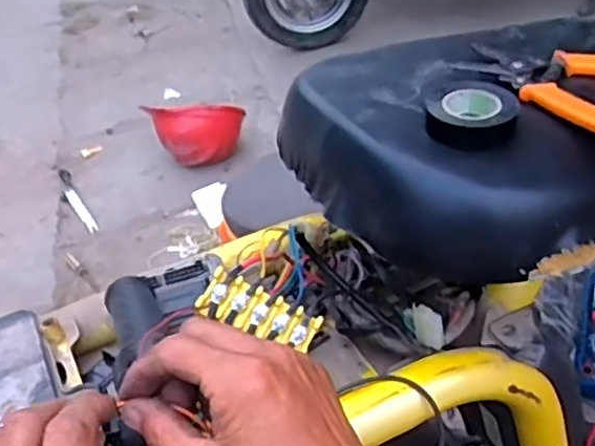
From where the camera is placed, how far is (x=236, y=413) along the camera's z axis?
1.058ft

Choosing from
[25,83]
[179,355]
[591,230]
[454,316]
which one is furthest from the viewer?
[25,83]

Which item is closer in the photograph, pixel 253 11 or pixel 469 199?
pixel 469 199

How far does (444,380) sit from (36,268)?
1268 mm

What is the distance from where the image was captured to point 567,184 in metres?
0.432

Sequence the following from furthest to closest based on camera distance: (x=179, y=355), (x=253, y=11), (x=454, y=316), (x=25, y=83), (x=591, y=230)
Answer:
(x=25, y=83) > (x=253, y=11) > (x=454, y=316) > (x=591, y=230) > (x=179, y=355)

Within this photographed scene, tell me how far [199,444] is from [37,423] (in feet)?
0.244

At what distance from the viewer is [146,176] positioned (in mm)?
1785

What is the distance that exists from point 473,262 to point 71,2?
2.509m

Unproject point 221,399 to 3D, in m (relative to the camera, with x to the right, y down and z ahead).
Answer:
(-0.035, 0.084, 0.327)

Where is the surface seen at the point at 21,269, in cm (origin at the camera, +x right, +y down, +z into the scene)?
(-59.6, 10.8, 157.6)

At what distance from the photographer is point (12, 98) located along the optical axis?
2.217 metres

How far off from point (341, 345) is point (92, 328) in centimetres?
21.2

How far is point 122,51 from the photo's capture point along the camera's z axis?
2.316 meters

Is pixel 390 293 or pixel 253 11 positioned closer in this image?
pixel 390 293

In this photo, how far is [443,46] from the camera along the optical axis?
1.831 feet

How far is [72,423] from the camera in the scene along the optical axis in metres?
0.308

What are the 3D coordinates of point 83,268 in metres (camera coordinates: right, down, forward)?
(-0.458, 0.104, 1.554)

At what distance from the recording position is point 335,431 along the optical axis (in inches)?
13.58

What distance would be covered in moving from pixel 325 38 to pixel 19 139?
0.901 meters

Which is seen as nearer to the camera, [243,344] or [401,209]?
[243,344]

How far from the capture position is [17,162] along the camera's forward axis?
194.2 cm

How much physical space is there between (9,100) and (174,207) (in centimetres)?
83.6
